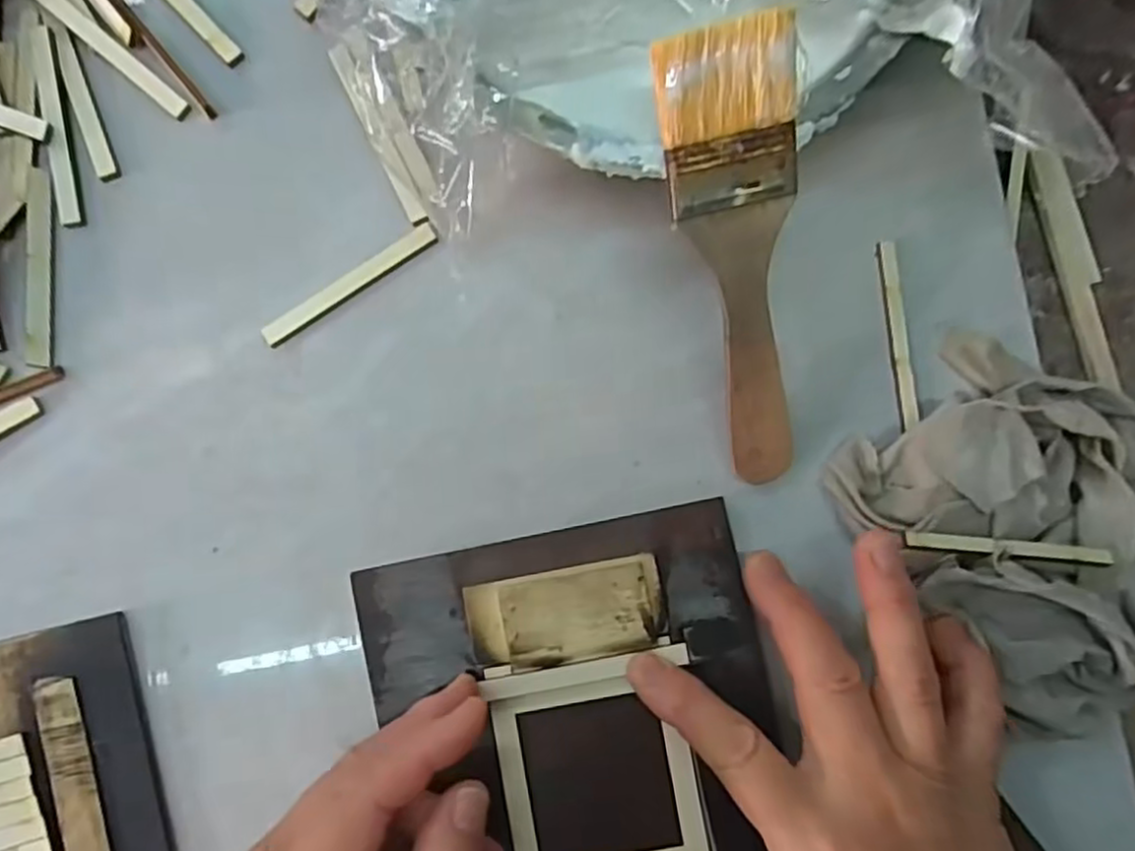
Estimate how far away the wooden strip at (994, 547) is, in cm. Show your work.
Edges: (903, 539), (1112, 558)
Actual size ≈ 7.8 cm
Size in pixels = sqrt((1112 - 903)^2 + (558 - 539)^2) = 210 px
Focal length ≈ 720 px
Depth = focal length * actual size / size in pixels = 720 * 7.8 / 210 = 26.7 cm
